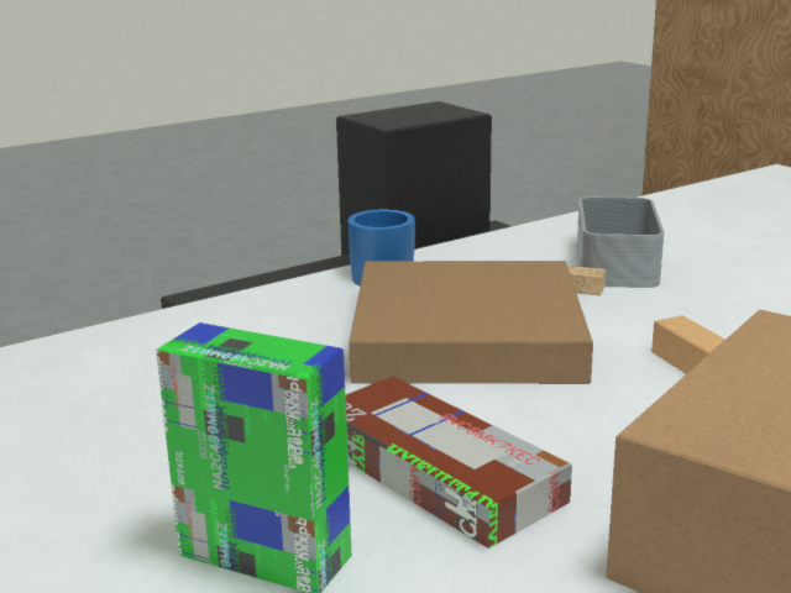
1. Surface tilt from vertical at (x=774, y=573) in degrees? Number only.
0
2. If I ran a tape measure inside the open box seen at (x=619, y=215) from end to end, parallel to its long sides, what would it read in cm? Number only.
8
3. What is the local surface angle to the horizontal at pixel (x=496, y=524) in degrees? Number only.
90
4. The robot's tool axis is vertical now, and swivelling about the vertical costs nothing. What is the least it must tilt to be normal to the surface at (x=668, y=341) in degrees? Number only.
90
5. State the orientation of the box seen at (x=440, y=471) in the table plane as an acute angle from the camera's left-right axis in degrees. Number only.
49
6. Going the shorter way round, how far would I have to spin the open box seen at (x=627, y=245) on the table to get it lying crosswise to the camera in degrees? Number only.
83
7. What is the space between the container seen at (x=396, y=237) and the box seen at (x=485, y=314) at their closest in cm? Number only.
1
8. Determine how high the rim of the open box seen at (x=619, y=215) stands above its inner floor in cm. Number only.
3
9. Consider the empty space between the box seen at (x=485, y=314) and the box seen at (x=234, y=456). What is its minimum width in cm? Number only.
13
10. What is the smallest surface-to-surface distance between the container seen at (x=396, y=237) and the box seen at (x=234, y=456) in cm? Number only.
26
